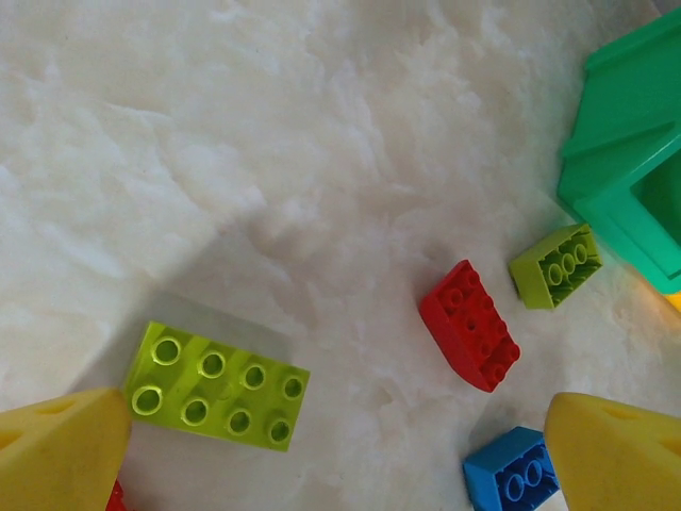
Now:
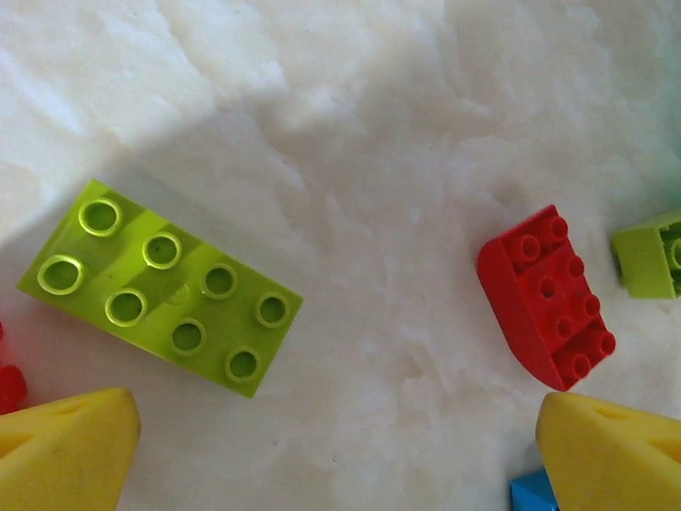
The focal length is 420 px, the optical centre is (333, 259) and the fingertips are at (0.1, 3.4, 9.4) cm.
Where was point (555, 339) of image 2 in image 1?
[480, 357]
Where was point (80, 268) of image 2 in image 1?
[160, 392]
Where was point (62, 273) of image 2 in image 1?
[147, 398]
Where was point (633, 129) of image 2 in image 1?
[514, 179]
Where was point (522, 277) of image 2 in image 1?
[453, 318]
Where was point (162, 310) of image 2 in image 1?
[217, 405]
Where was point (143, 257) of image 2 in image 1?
[199, 372]
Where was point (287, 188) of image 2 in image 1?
[278, 284]
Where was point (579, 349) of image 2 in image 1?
[496, 361]
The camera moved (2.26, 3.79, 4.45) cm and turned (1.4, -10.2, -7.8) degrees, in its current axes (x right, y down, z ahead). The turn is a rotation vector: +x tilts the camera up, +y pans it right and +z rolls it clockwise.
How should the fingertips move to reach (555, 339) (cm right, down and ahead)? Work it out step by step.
Match in image 1: (480, 357)
Lens distortion: small
With the camera's turn undone = (480, 357) rotated by (-1.4, 10.2, 7.8) degrees = (554, 402)
Disparity in y = 402 − 339 = 63 px
Pixels from centre = 402 − 259 = 143 px
Depth = (focal length × move down − pixels from centre × move ahead) / disparity = (420 × 3.79 − 143 × 4.45) / 63 = (1591.8 − 636.35) / 63 = 955.45 / 63 = 15.2 cm
Right of the camera = (x − centre x) × depth / focal length = (555 − 333) × 15.2 / 420 = 8.0 cm
Down from the camera = (y − centre y) × depth / focal length = (339 − 259) × 15.2 / 420 = 2.9 cm
Offset = (right, down, depth) − fingertips = (8.0, 2.9, 15.2) − (0.1, 3.4, 9.4) = (7.9, -0.5, 5.8) cm
Would closing now pinch that exact spot? no
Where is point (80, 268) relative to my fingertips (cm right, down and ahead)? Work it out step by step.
Match in image 1: (160, 392)
Lens distortion: small
With the camera's turn undone = (160, 392) rotated by (-1.4, 10.2, 7.8) degrees = (225, 377)
Disparity in x = 225 − 80 = 145 px
Pixels from centre = 225 − 333 = -108 px
Depth = (focal length × move right − pixels from centre × move ahead) / disparity = (420 × 2.26 − (-108) × 4.45) / 145 = (949.2 − (-480.6)) / 145 = 1429.8 / 145 = 9.9 cm
Right of the camera = (x − centre x) × depth / focal length = (80 − 333) × 9.9 / 420 = -6.0 cm
Down from the camera = (y − centre y) × depth / focal length = (268 − 259) × 9.9 / 420 = 0.2 cm
Offset = (right, down, depth) − fingertips = (-6.0, 0.2, 9.9) − (0.1, 3.4, 9.4) = (-6.1, -3.2, 0.5) cm
Would closing now pinch that exact spot? no
